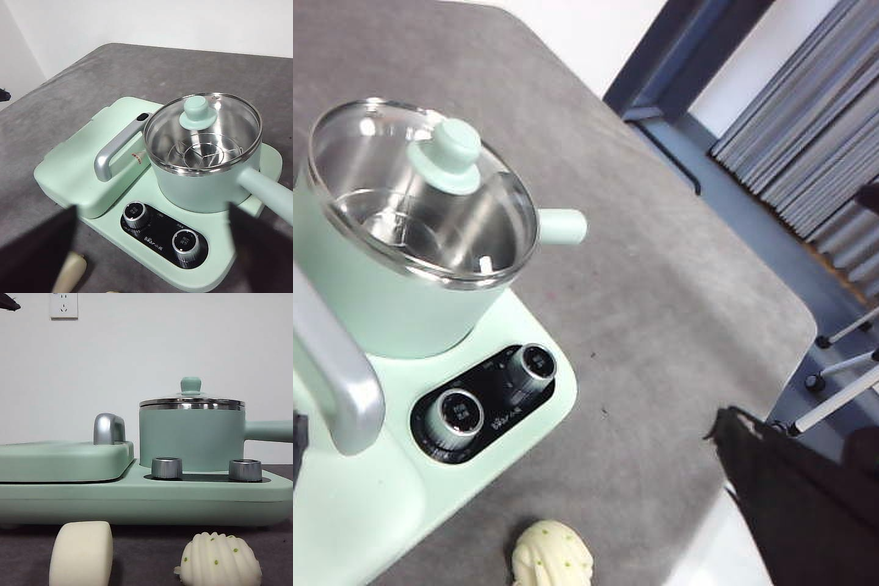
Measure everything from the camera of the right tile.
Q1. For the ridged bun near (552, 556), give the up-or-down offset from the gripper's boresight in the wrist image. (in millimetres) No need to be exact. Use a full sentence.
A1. Measured in the wrist cam image, the ridged bun near (552, 556)'s vertical distance from the end effector's aim line is 222 mm down.

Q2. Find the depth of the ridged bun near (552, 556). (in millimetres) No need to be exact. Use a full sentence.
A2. The z-distance from the camera to the ridged bun near (552, 556) is 370 mm.

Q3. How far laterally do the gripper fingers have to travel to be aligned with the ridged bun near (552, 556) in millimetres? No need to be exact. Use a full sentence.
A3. Seen from the wrist camera, the ridged bun near (552, 556) is offset from the fingertips by 26 mm right.

